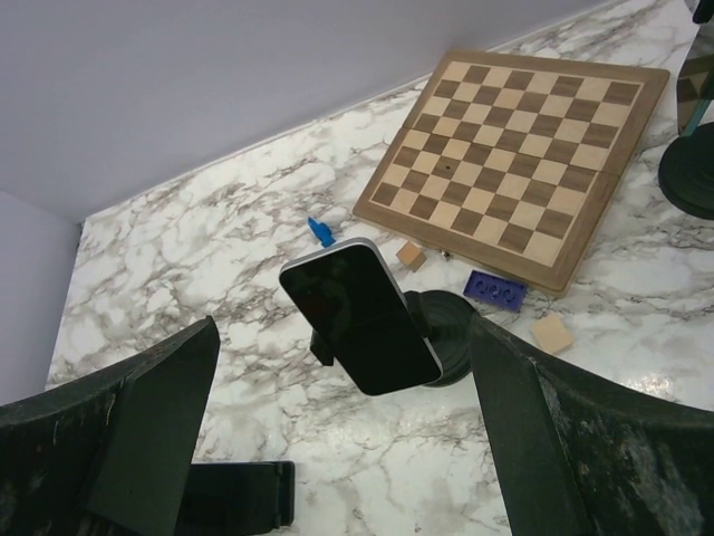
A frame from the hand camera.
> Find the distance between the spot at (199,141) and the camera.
30.7 inches
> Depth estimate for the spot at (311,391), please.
21.9 inches
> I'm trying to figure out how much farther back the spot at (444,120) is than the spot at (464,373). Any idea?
4.5 inches
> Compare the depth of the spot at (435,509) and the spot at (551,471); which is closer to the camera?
the spot at (551,471)
